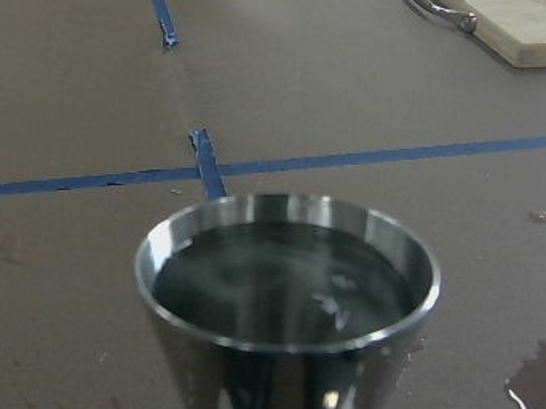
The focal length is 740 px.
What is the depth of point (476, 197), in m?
0.349
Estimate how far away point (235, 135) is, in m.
0.398
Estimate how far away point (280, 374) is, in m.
0.155
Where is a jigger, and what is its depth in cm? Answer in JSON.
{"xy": [289, 302], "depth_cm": 19.4}
